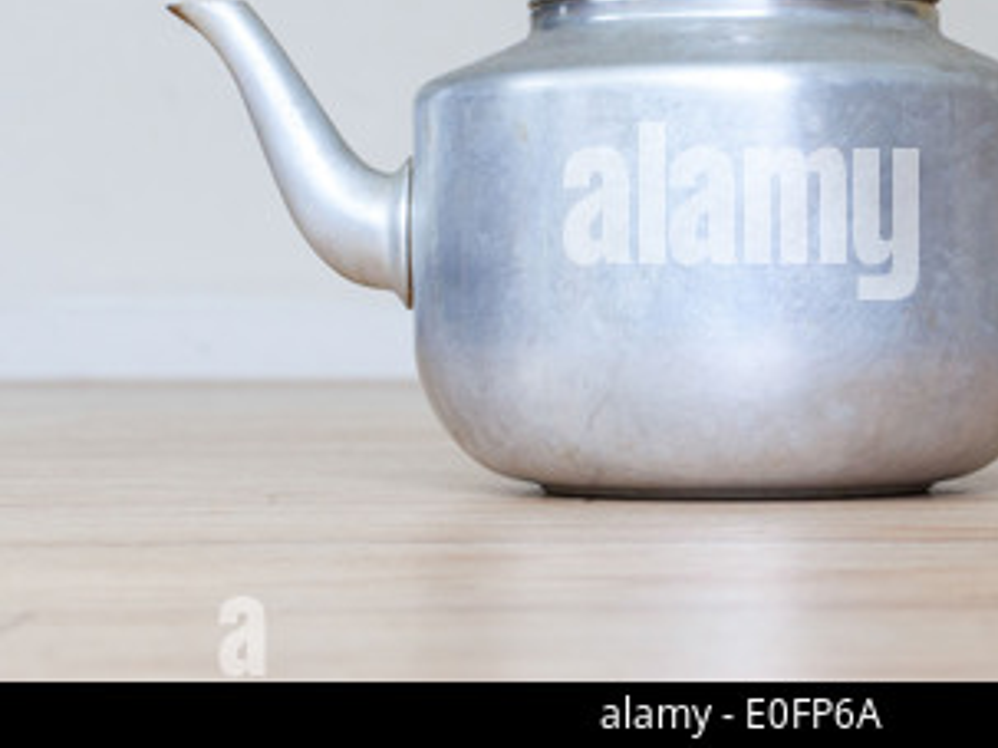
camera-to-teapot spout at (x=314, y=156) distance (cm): 108.8
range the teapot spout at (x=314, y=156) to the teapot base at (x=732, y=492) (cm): 16.6
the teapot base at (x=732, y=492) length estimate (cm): 10.6
